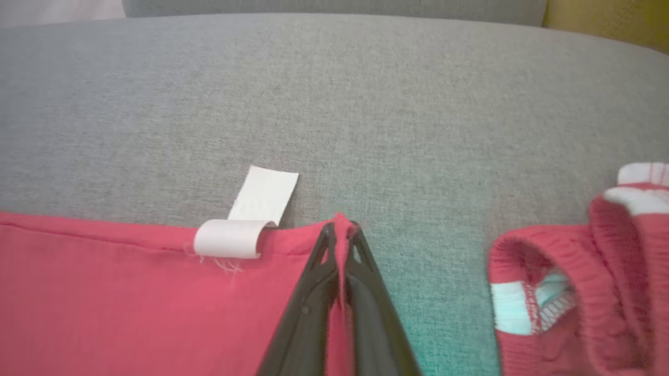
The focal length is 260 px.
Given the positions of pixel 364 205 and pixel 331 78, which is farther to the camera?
pixel 331 78

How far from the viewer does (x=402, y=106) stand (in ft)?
0.511

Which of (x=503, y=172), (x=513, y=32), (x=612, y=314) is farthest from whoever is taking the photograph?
(x=513, y=32)

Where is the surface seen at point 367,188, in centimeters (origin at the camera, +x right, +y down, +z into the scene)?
(1.7, 0.0, 13.0)

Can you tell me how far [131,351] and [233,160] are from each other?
9.4 cm

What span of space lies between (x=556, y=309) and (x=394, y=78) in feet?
0.477

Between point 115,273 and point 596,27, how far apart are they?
1.564ft

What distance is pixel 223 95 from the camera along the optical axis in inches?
6.32

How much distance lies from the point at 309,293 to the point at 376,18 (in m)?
0.216

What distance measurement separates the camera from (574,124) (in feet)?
0.501

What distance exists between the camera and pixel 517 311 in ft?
0.328

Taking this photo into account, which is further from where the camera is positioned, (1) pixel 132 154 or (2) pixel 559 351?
(1) pixel 132 154

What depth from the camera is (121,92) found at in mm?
165

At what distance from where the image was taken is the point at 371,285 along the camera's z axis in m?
0.069

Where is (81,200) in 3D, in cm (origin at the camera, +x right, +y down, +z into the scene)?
(-12.8, 0.6, 12.9)

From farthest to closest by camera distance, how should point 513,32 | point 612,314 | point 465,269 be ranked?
point 513,32
point 465,269
point 612,314

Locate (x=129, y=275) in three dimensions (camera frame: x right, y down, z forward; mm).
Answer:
(-91, 39, 112)

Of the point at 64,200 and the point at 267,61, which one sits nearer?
the point at 64,200

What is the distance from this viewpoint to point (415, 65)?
17.5 cm

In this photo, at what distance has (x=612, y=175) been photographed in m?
0.136

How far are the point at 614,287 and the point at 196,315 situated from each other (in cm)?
16.3

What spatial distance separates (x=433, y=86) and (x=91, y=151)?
0.200 meters

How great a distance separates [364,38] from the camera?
19.2 centimetres
